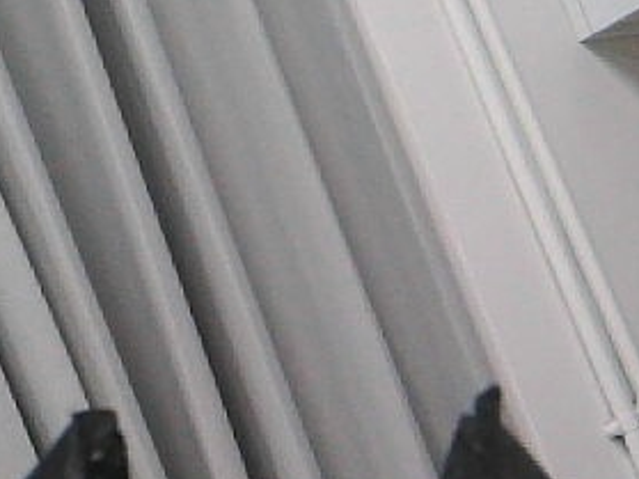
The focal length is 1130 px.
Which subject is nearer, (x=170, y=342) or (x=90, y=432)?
(x=90, y=432)

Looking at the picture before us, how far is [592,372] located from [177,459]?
0.483 metres

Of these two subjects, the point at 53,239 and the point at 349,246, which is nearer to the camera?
the point at 53,239

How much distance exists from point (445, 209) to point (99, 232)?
0.368 metres

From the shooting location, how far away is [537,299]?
44.66 inches

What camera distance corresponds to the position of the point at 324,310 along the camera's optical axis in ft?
3.157

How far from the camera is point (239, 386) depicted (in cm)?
90.5

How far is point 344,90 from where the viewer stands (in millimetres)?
1058

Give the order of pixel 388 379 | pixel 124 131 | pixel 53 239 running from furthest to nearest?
pixel 388 379 > pixel 124 131 > pixel 53 239

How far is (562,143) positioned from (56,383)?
68.4 cm

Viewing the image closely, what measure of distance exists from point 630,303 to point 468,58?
0.314 meters

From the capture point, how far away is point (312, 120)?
1.022 meters

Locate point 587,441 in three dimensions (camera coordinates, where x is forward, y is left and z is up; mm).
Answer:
(1114, -257, -193)

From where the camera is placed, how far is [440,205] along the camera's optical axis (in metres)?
1.076

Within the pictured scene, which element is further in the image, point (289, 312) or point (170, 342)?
point (289, 312)

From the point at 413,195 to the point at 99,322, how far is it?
37.0 cm

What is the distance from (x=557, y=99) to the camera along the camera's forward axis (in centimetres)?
125.7

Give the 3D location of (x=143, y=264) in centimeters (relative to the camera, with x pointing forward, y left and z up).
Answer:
(84.4, 13.2, -1.9)

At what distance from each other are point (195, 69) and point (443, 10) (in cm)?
33.9

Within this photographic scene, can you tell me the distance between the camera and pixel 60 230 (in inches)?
31.19

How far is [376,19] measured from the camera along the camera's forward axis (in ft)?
3.597

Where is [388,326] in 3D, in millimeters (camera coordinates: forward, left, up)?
(1010, -61, -77)

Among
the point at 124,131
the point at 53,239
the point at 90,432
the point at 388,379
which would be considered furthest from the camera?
the point at 388,379
